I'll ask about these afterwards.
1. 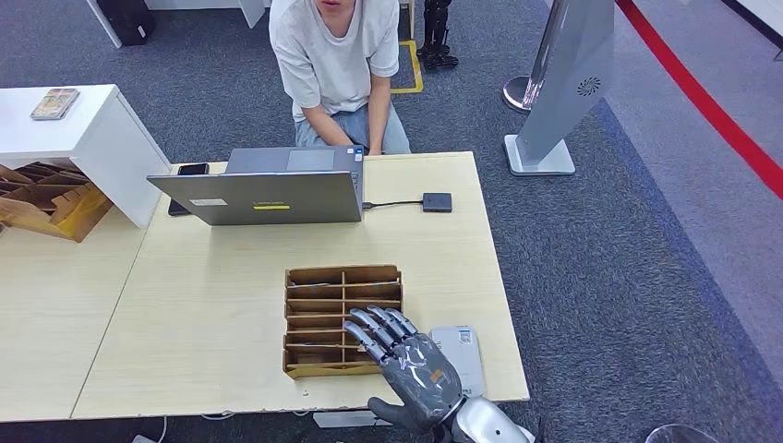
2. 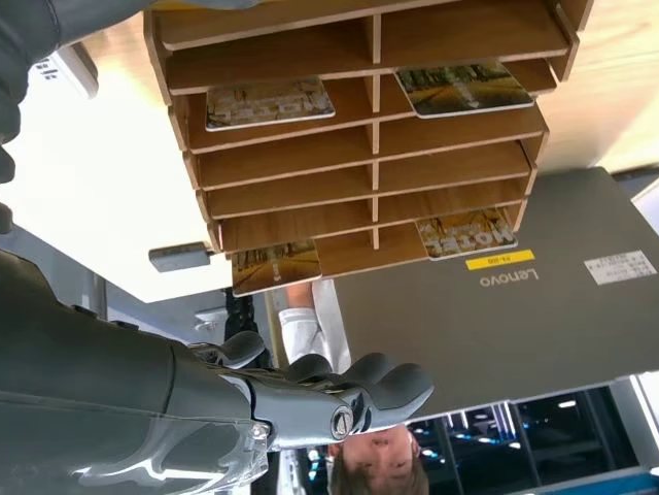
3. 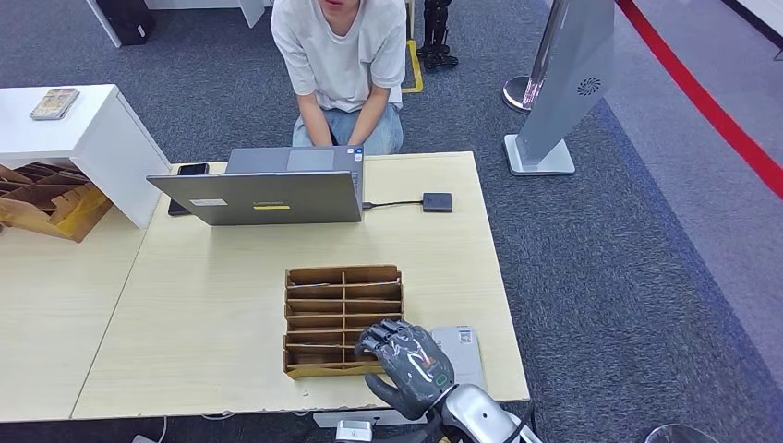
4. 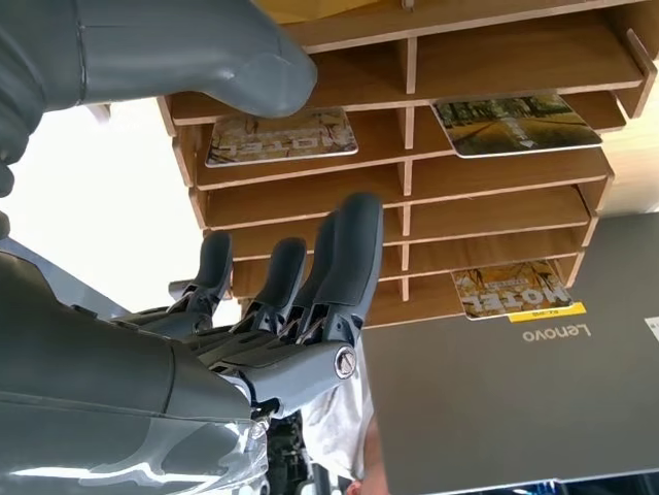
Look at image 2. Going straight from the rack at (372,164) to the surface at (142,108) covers 7.0 inches.
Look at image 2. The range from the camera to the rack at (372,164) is 9.7 inches.
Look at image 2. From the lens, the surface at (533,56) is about 8.5 inches away.
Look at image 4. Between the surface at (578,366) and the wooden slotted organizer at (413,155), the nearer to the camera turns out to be the wooden slotted organizer at (413,155).
